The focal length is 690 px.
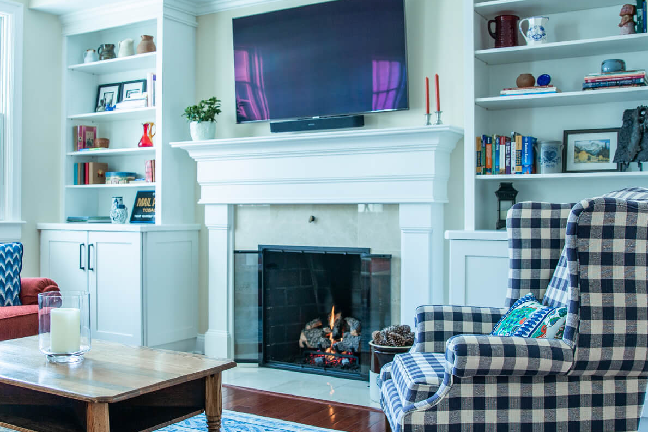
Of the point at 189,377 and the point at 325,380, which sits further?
the point at 325,380

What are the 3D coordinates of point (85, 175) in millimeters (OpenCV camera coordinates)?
(-1761, -302, 5024)

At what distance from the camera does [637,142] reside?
3.24 m

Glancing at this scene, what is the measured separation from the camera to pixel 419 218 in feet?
12.4

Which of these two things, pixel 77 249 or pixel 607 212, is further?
pixel 77 249

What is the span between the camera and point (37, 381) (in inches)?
79.2

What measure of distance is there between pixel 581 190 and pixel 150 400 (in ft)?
7.97

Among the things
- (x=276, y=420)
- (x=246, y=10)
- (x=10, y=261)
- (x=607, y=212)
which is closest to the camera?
(x=607, y=212)

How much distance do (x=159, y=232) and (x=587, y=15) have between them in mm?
2812

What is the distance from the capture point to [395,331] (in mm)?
3372

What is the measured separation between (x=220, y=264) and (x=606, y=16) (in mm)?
2670

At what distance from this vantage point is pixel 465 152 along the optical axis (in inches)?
143

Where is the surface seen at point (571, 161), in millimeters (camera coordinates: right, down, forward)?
(1244, -275, 3536)

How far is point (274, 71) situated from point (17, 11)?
1.95 m

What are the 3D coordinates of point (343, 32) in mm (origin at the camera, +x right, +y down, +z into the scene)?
(110, -1087, 4093)

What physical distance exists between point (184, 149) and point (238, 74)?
62 centimetres

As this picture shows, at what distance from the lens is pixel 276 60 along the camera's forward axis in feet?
14.2

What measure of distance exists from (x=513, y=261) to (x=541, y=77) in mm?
1325

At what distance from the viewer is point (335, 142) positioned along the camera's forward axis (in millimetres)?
3959

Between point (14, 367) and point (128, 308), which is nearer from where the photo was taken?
point (14, 367)

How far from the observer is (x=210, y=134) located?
14.6 ft

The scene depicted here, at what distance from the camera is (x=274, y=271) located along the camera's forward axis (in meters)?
4.47

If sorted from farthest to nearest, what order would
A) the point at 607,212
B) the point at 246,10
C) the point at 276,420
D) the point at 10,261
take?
the point at 246,10
the point at 10,261
the point at 276,420
the point at 607,212
